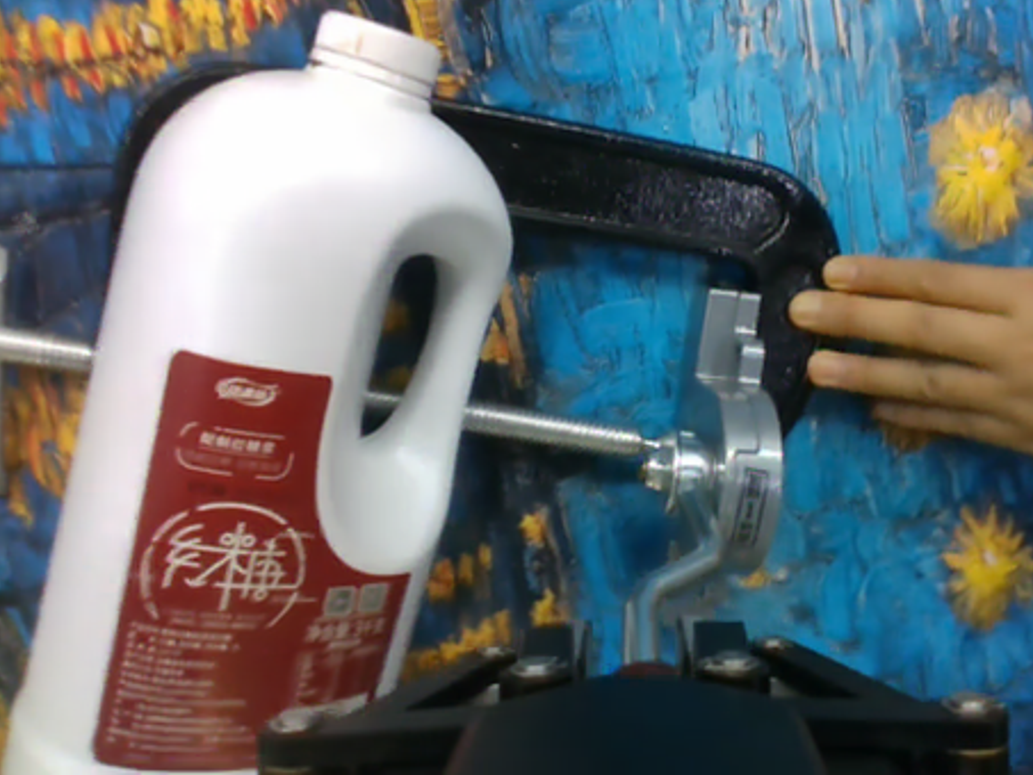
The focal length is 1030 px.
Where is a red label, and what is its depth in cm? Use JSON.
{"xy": [254, 627], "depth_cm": 32.6}
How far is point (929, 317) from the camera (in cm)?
42.0
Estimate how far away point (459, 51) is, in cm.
41.3
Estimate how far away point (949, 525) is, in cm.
48.4
